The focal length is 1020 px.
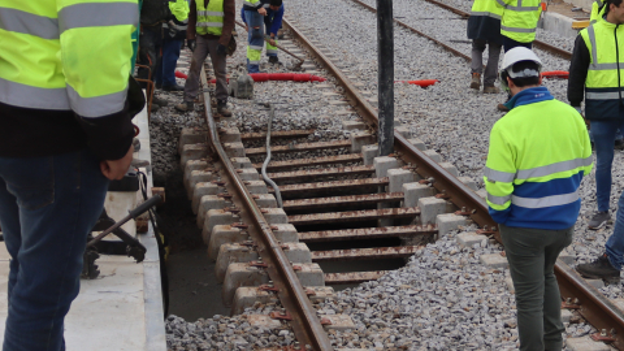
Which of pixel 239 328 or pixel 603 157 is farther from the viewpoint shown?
pixel 603 157

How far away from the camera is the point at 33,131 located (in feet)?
10.9

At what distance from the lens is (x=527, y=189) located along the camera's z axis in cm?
561

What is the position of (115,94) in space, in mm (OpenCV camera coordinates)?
(-595, -250, 3212)

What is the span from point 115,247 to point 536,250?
2.50 m

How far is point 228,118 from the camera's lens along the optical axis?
12.9 meters

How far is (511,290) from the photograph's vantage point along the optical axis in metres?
7.32

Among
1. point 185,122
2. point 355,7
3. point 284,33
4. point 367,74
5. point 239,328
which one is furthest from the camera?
point 355,7

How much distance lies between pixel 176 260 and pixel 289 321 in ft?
12.6

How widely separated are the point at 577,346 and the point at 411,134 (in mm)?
5748

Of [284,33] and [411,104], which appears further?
[284,33]

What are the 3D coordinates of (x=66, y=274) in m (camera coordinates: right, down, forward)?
(-0.81, 0.33, 3.56)

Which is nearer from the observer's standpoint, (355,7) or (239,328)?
(239,328)

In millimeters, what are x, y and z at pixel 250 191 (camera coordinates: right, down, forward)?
(-591, 155, 10138)

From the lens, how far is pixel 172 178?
1179 centimetres

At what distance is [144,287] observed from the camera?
5966 millimetres

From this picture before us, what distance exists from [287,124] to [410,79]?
3.15 metres

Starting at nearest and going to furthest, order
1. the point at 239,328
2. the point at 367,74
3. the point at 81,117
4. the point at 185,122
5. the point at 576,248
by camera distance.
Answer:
the point at 81,117 < the point at 239,328 < the point at 576,248 < the point at 185,122 < the point at 367,74

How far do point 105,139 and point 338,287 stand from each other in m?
5.47

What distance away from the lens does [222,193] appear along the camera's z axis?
10.1 meters

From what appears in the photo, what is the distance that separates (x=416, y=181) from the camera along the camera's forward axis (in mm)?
10124

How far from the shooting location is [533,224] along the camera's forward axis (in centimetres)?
563

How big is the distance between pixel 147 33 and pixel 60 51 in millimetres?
8208
